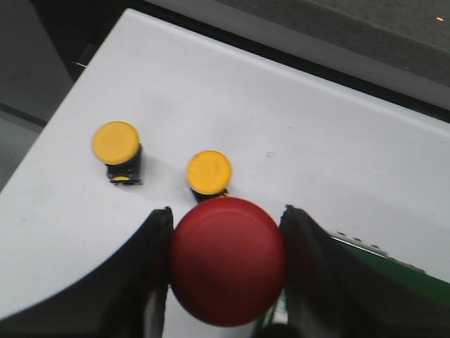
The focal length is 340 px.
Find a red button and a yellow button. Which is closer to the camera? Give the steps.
Red button: pixel (227, 246), depth ~ 10.8 cm
Yellow button: pixel (116, 139), depth ~ 28.4 cm
Comparison: 10.8 < 28.4
Answer: red button
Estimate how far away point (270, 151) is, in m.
0.375
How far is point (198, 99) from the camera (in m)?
0.392
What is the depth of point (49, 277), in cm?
31.0
